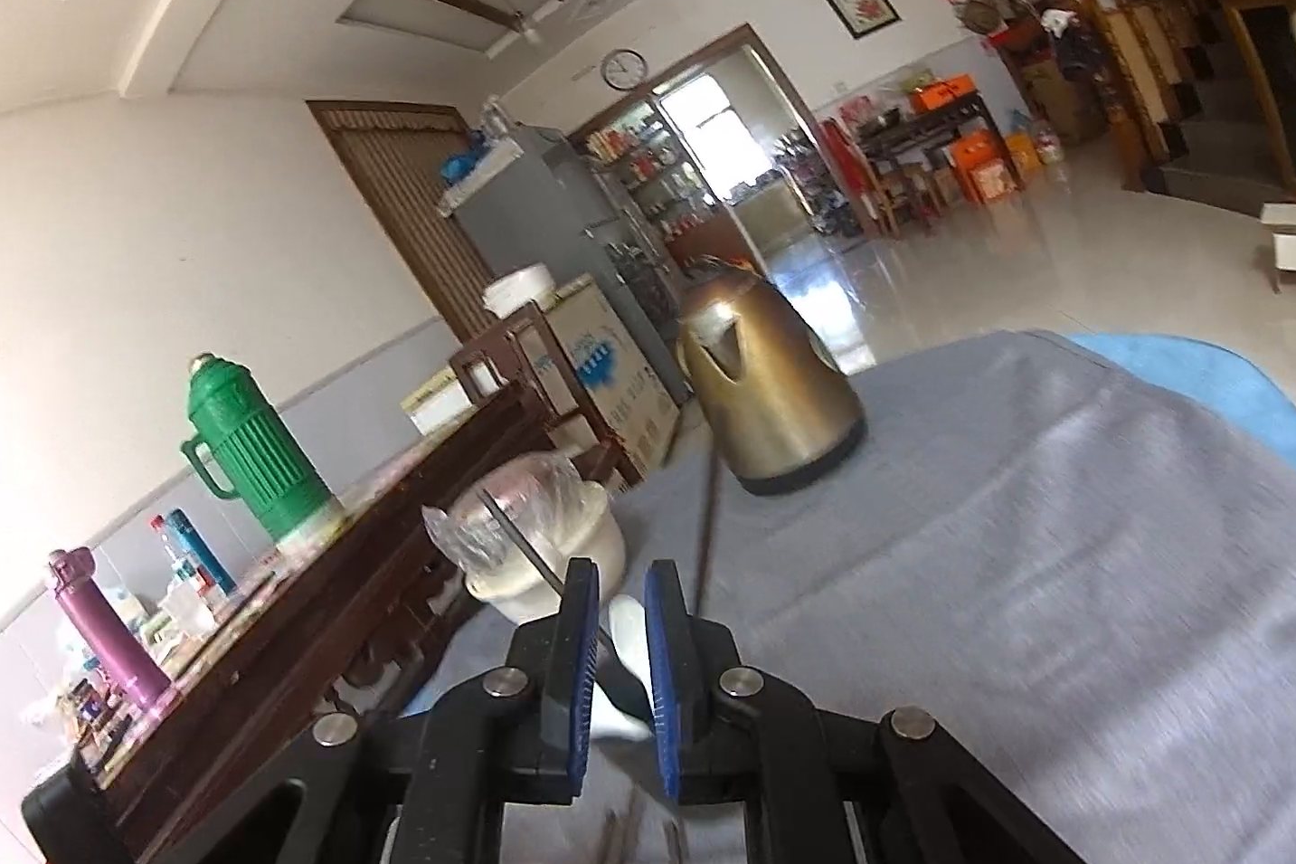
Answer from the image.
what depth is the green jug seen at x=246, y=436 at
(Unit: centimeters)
It's roughly 67.3 centimeters from the lens.
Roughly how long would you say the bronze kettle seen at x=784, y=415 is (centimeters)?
It comes to about 21.7 centimeters.
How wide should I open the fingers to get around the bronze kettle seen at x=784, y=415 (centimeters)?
Just about 13.5 centimeters.
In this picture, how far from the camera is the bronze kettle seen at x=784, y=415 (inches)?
Looks like 19.6 inches.
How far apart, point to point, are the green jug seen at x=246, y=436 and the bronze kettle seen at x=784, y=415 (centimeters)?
Somewhere around 70.8 centimeters.
